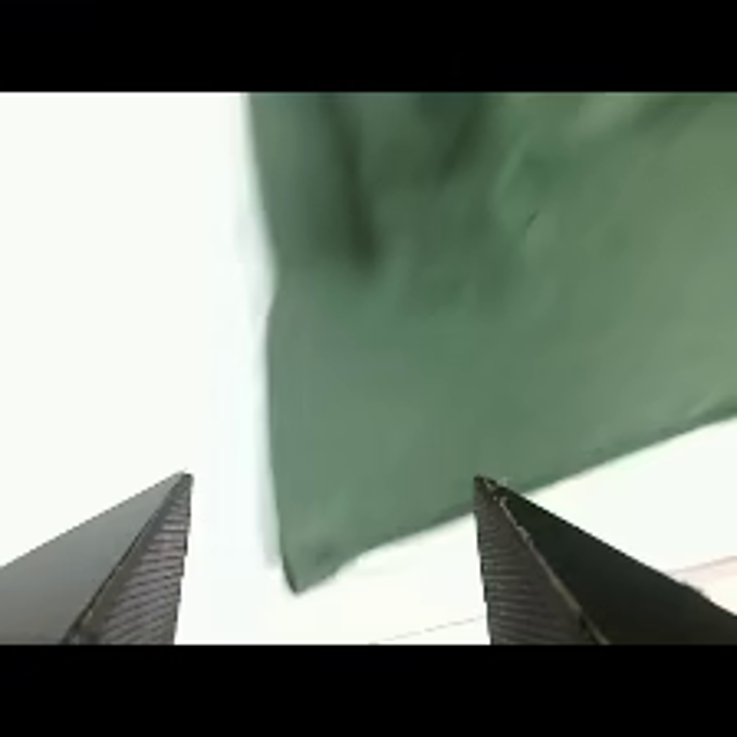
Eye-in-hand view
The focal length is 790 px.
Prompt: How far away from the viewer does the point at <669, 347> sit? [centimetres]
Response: Its depth is about 40 cm.

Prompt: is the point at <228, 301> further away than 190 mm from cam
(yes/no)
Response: Yes.

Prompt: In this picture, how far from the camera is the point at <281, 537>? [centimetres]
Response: I'd estimate 36 cm.

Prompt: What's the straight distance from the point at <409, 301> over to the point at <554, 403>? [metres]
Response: Approximately 0.12 m.

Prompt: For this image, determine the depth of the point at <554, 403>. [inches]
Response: That's 15 in.

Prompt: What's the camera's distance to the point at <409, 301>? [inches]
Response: About 12 in from the camera.

